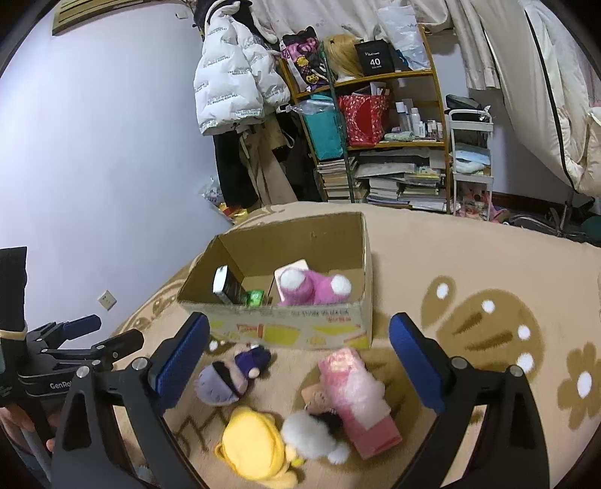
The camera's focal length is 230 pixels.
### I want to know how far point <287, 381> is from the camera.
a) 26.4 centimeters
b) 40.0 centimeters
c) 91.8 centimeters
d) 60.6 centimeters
a

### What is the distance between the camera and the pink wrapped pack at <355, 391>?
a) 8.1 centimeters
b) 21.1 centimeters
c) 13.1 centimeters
b

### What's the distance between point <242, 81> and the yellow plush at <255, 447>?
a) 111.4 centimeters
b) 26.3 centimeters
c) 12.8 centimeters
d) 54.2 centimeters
a

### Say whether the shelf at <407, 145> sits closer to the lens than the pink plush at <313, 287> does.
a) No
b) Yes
a

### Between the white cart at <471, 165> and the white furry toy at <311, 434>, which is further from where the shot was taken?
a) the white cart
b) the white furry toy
a

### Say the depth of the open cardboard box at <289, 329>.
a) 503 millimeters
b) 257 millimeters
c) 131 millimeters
b

